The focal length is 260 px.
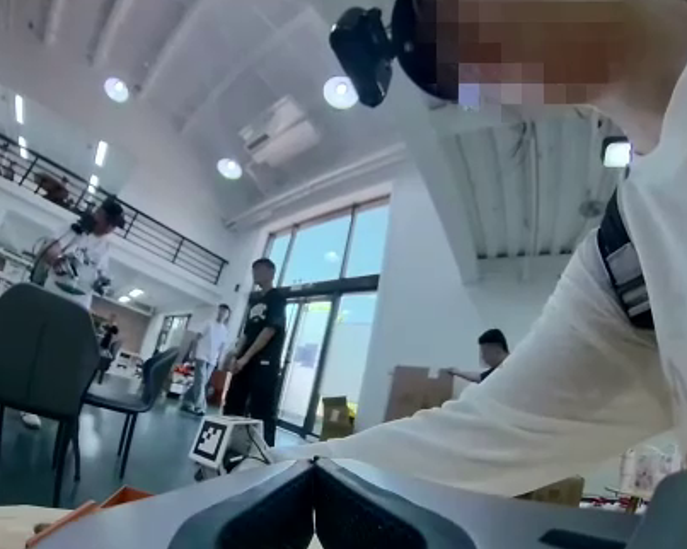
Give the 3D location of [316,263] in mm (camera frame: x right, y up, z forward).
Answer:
(-519, 221, 5000)

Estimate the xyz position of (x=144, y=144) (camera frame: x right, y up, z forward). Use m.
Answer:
(-4.391, 3.285, 4.806)

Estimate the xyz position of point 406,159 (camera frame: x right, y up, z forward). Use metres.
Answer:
(1.186, 2.154, 4.807)

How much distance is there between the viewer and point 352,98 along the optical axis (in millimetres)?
3815

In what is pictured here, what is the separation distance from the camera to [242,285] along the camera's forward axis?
5310 millimetres

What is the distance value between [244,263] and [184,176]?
2.72m

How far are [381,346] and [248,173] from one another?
4948mm

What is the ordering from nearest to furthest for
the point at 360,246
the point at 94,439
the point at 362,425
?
1. the point at 94,439
2. the point at 362,425
3. the point at 360,246

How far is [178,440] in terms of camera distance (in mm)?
1638

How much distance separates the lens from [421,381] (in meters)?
2.71

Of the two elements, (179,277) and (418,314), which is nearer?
(418,314)

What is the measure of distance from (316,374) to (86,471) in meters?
3.35

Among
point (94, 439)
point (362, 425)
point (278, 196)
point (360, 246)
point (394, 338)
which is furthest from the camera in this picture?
point (278, 196)

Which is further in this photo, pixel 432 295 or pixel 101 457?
pixel 432 295

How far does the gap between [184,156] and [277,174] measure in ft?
7.97

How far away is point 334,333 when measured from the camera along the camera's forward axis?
4.11 meters

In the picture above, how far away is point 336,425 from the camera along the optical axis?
264.4cm

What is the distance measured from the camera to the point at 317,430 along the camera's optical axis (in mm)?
3333

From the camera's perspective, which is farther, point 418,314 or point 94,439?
point 418,314

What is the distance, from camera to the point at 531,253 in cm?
279.7

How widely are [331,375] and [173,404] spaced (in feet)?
8.20

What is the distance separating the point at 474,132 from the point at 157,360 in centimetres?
261.6

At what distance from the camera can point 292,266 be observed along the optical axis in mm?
5296
